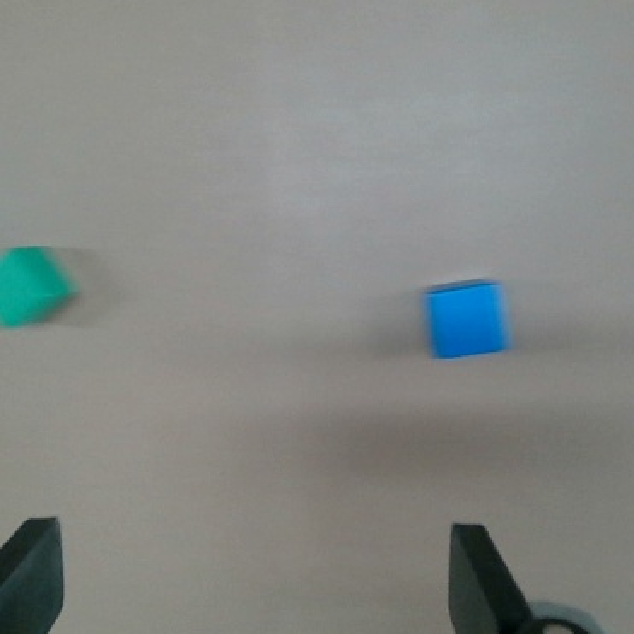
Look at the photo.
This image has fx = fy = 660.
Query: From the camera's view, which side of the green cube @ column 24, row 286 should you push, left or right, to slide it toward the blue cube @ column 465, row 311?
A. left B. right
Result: A
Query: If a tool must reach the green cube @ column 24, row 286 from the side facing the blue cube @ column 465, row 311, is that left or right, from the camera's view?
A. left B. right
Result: B
